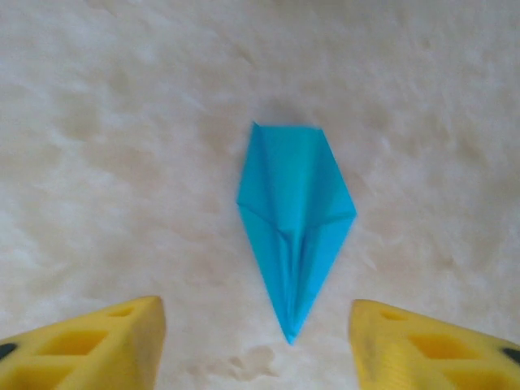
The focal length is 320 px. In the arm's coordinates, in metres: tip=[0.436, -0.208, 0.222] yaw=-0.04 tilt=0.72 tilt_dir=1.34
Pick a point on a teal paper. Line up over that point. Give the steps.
Teal paper: at (296, 209)
Going straight down, the gripper lands at: (219, 289)
Gap right in the image ≈ 0.063 m
Gap up in the image ≈ 0.070 m
Image right, in the arm's axes = (cos(yaw), sin(yaw)) = (cos(-0.04), sin(-0.04)) = (0.999, -0.040)
Image up, in the arm's axes = (-sin(yaw), cos(yaw)) = (0.040, 0.999)
Move = gap right · image right + gap up · image up = 0.063 · (0.999, -0.040) + 0.070 · (0.040, 0.999) = (0.066, 0.067) m
Goal = tip + move = (0.436, -0.208) + (0.066, 0.067) = (0.502, -0.141) m
Distance to move = √(0.066² + 0.067²) = 0.094 m
Lined up already (within 0.02 m)? 0.094 ≥ 0.02, so no
